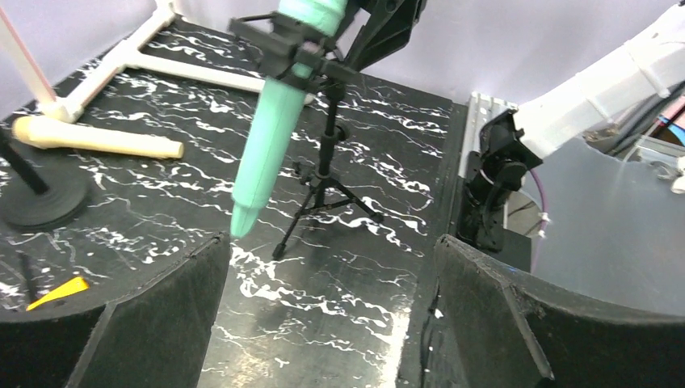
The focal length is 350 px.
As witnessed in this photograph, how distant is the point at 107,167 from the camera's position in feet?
1.738

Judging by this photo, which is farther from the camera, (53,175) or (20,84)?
(20,84)

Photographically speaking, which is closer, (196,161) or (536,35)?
(196,161)

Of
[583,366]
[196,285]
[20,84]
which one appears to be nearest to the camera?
[583,366]

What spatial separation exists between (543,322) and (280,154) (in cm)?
23.5

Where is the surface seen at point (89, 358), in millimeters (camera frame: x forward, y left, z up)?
(65, 46, -30)

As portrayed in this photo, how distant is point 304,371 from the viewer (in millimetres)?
394

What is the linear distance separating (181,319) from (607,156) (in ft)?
2.746

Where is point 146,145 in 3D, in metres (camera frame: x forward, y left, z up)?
(0.533, 0.291, 0.079)

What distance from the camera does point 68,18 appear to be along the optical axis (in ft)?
2.029

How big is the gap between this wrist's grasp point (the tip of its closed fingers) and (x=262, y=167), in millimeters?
147

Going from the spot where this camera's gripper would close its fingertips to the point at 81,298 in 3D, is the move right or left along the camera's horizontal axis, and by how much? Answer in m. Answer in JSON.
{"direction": "left", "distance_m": 0.054}

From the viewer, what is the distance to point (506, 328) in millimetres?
86

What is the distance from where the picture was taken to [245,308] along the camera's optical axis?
0.428 meters

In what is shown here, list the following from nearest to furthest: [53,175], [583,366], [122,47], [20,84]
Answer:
[583,366] < [53,175] < [20,84] < [122,47]

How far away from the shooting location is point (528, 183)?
61.5 cm

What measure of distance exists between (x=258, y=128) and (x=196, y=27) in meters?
0.682

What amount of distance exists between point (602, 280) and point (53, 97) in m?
0.869

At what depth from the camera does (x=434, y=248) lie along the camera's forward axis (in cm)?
51.5

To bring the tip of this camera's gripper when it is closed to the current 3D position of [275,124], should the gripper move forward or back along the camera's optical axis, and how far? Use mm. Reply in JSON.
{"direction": "forward", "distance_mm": 114}

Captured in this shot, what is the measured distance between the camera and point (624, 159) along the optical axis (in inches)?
27.17

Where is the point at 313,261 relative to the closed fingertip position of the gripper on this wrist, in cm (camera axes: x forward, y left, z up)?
(32.9, 2.8, -7.0)

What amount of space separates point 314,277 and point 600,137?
66.2cm

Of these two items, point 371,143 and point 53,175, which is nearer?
point 53,175

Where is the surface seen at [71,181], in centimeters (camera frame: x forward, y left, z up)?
(49.0, 37.6, 2.2)

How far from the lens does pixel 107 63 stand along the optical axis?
2.091ft

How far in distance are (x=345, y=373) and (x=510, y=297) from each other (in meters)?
0.362
